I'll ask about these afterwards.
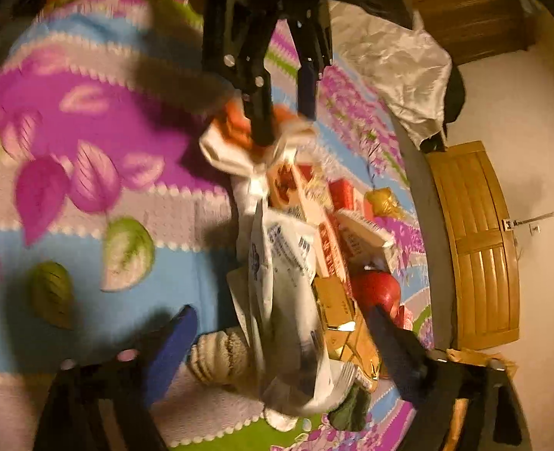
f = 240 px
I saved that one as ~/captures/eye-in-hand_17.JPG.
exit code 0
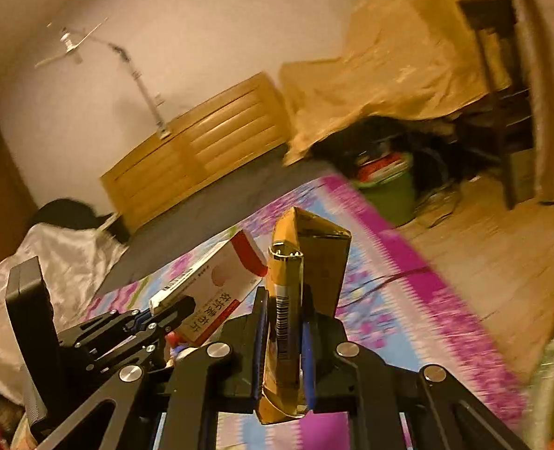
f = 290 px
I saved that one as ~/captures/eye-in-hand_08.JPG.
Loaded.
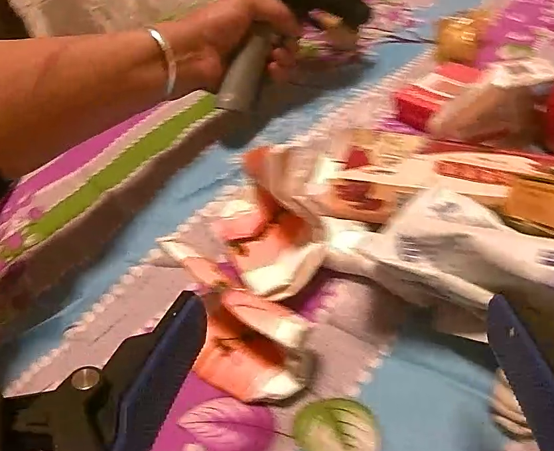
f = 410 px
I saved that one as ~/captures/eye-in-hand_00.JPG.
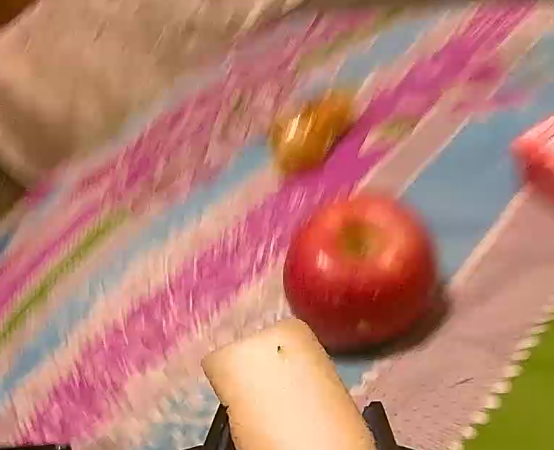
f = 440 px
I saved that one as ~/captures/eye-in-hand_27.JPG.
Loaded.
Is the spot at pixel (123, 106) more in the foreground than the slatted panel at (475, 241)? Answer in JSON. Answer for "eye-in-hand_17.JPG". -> {"value": true}
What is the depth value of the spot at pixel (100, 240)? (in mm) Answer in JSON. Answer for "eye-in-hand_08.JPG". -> {"value_mm": 1688}
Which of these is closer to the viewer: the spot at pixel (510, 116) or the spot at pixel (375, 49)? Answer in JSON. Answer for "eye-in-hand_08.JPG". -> {"value": "spot at pixel (510, 116)"}
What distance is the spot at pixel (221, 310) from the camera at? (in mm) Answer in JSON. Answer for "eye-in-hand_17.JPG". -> {"value_mm": 165}
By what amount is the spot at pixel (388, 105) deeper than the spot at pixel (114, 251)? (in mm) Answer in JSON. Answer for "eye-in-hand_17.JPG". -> {"value_mm": 983}
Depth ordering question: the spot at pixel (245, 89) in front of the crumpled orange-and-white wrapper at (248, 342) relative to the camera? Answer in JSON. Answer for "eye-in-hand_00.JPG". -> {"value": false}
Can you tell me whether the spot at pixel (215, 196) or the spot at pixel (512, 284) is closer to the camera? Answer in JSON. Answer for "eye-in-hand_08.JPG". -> {"value": "spot at pixel (512, 284)"}
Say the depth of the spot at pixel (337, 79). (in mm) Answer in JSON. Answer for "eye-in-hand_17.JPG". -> {"value_mm": 552}
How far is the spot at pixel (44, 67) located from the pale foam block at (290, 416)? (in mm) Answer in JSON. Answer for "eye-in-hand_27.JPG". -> {"value_mm": 1404}
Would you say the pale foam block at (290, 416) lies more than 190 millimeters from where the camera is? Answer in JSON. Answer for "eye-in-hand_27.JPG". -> {"value": false}
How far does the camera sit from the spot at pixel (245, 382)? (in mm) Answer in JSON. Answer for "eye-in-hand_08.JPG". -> {"value_mm": 70}
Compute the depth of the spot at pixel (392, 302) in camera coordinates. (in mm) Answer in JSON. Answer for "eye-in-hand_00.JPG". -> {"value_mm": 198}
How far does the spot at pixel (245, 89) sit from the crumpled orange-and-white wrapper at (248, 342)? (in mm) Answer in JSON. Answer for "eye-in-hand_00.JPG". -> {"value_mm": 187}
